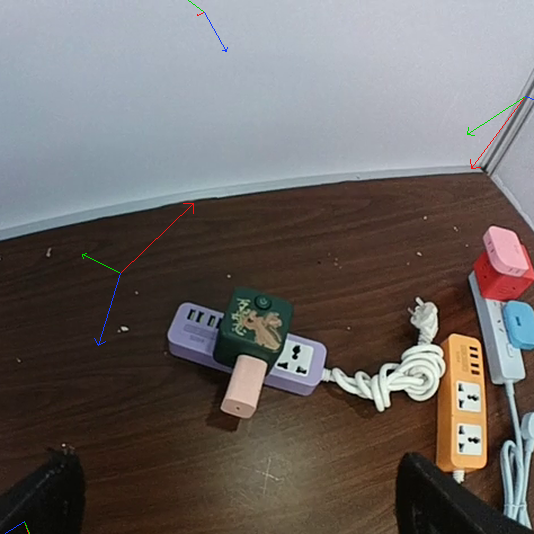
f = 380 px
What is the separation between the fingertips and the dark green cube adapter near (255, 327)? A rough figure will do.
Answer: 22 centimeters
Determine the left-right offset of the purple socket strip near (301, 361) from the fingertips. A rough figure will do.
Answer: 6 centimeters to the right
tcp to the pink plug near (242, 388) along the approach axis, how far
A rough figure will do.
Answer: 17 centimeters
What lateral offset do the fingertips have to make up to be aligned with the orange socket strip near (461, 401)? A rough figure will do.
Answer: 24 centimeters to the right
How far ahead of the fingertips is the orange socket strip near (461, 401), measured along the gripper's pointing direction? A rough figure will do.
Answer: 20 centimeters
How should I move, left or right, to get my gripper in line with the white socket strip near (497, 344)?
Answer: right
